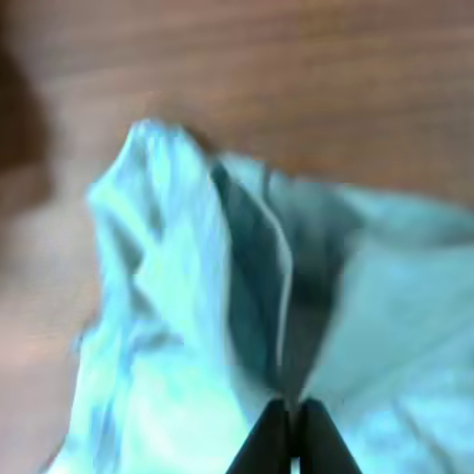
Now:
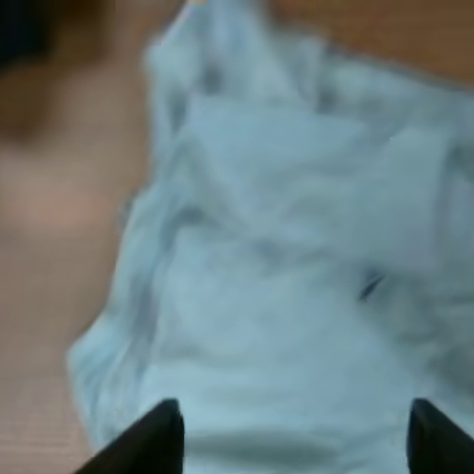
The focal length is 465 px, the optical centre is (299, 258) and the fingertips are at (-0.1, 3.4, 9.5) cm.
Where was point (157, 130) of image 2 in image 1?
[105, 264]
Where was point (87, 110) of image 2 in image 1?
[35, 247]
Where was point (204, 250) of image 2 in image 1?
[164, 375]
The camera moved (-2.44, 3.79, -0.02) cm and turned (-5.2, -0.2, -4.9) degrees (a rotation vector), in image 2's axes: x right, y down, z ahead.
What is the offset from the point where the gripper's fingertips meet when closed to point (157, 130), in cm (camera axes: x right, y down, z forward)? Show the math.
Match in image 1: (105, 264)
Lens distortion: small
With the camera's turn undone = (105, 264) rotated by (5.2, 0.2, 4.9) degrees = (108, 205)
Parallax in y = 205 - 130 = 75 px
Pixels from centre = 205 - 258 = -53 px
Depth = (focal length * move down - pixels from centre * move ahead) / parallax = (465 * 3.79 - (-53) * (-0.02)) / 75 = (1762.35 - 1.06) / 75 = 1761.29 / 75 = 23.5 cm
Right of the camera = (x - centre x) * depth / focal length = (157 - 299) * 23.5 / 465 = -7.2 cm
Down from the camera = (y - centre y) * depth / focal length = (130 - 258) * 23.5 / 465 = -6.5 cm
Offset = (right, down, depth) - fingertips = (-7.2, -6.5, 23.5) - (-0.1, 3.4, 9.5) = (-7.1, -9.9, 14.0) cm
Between the fingers? no
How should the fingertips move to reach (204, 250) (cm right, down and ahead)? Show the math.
Match in image 1: (164, 375)
Lens distortion: small
With the camera's turn undone = (164, 375) rotated by (5.2, 0.2, 4.9) degrees = (161, 319)
Parallax in y = 319 - 250 = 69 px
Pixels from centre = 319 - 258 = 61 px
Depth = (focal length * move down - pixels from centre * move ahead) / parallax = (465 * 3.79 - 61 * (-0.02)) / 69 = (1762.35 - (-1.22)) / 69 = 1763.57 / 69 = 25.6 cm
Right of the camera = (x - centre x) * depth / focal length = (204 - 299) * 25.6 / 465 = -5.2 cm
Down from the camera = (y - centre y) * depth / focal length = (250 - 258) * 25.6 / 465 = -0.4 cm
Offset = (right, down, depth) - fingertips = (-5.2, -0.4, 25.6) - (-0.1, 3.4, 9.5) = (-5.1, -3.8, 16.1) cm
Between the fingers? no
